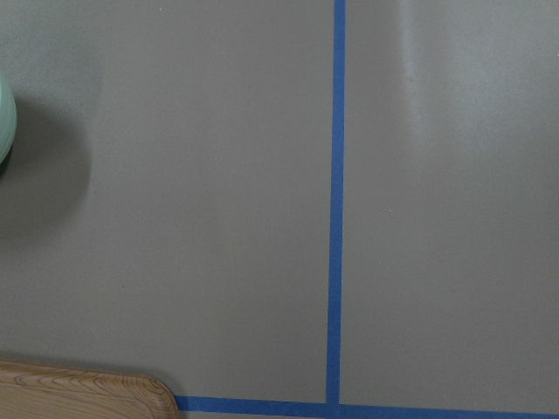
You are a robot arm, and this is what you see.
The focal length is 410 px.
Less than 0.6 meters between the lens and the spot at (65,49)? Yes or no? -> yes
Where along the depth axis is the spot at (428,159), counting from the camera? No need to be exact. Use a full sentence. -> The camera sees the spot at (428,159) at a depth of 0.34 meters.
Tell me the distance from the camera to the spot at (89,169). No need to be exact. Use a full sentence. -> From where the picture was taken, the spot at (89,169) is about 0.34 meters away.
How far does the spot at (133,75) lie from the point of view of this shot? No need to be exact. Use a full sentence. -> Along the camera's viewing axis, the spot at (133,75) is 0.36 meters out.
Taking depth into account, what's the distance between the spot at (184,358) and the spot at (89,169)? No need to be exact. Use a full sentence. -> The spot at (89,169) lies at a distance from the spot at (184,358) of about 0.17 meters.
